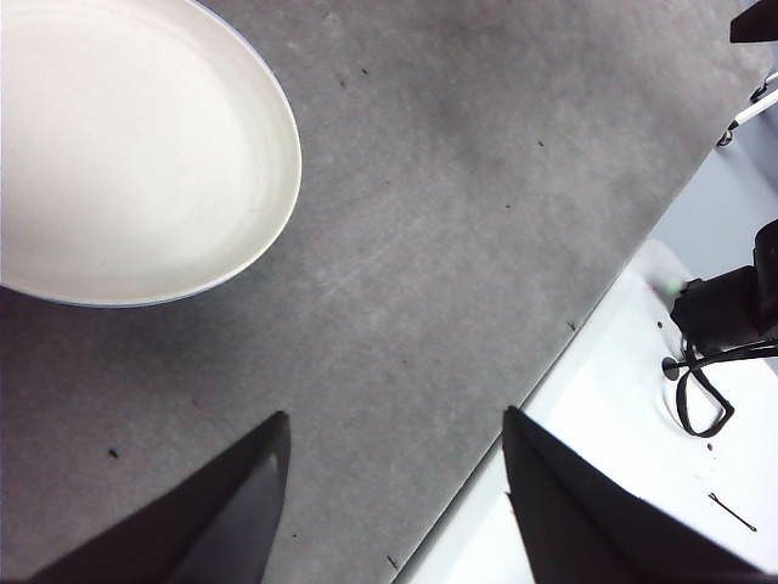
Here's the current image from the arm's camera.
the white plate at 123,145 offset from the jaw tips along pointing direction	8.2 inches
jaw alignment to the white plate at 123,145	6.0 inches to the left; 1.6 inches up
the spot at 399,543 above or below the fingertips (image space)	below
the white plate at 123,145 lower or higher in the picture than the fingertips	higher
